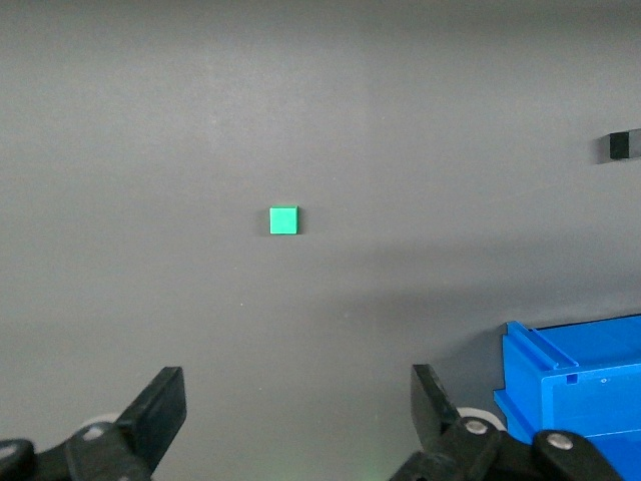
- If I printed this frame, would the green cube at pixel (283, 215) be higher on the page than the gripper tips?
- Yep.
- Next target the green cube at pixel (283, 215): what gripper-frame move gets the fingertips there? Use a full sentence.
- Seen from the gripper's frame, the fingertips reach the green cube at pixel (283, 215) by moving 4 centimeters to the left, 7 centimeters up and 37 centimeters forward.
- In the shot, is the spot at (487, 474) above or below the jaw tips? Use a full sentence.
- The spot at (487, 474) appears below the jaw tips in the shot.
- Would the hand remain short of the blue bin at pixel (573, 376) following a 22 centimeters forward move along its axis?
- Yep
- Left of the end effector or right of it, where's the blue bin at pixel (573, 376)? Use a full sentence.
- To grasp the blue bin at pixel (573, 376), the jaws have to slide right.
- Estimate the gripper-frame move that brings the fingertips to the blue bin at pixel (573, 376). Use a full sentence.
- The fingertips will meet the blue bin at pixel (573, 376) after a gripper-frame move of 30 centimeters to the right, 11 centimeters down and 27 centimeters forward.
